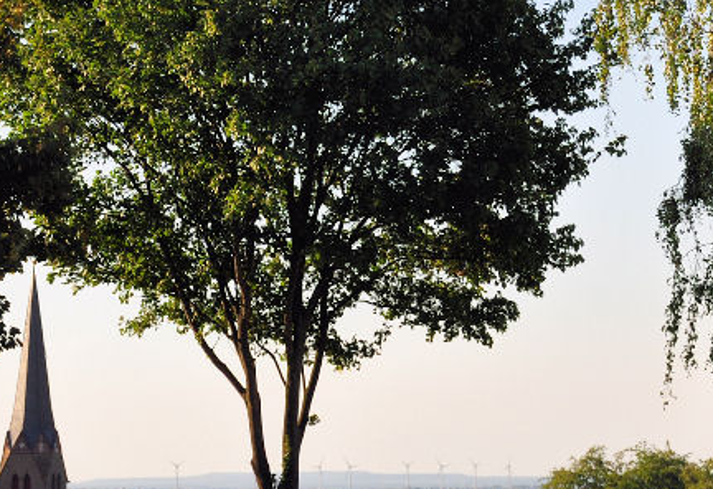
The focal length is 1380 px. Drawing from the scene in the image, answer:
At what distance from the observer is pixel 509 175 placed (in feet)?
60.0

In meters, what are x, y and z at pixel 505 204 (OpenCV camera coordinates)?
(2.02, -0.55, 18.61)

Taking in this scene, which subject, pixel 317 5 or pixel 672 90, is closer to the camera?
pixel 317 5

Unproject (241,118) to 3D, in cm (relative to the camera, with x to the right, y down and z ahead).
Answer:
(-137, -150, 1634)

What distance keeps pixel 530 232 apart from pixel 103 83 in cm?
601

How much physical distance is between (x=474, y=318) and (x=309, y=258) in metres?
3.09

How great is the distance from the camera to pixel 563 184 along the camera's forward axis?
19081 millimetres

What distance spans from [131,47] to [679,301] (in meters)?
8.82

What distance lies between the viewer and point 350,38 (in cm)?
1668

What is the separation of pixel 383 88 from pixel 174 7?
281 cm

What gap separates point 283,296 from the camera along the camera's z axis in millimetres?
18624

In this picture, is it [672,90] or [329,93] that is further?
[672,90]

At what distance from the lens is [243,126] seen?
53.8 feet

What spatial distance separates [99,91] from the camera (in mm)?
17909

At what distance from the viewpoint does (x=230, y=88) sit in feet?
54.8

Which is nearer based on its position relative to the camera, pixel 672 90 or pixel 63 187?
pixel 63 187

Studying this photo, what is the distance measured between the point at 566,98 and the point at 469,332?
11.7ft

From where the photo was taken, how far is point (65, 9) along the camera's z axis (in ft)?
60.1

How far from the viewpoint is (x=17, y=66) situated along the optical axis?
18.4m

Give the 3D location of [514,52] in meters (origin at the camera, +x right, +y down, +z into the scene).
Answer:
(2.12, -2.59, 18.51)

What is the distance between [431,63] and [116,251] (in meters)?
4.80
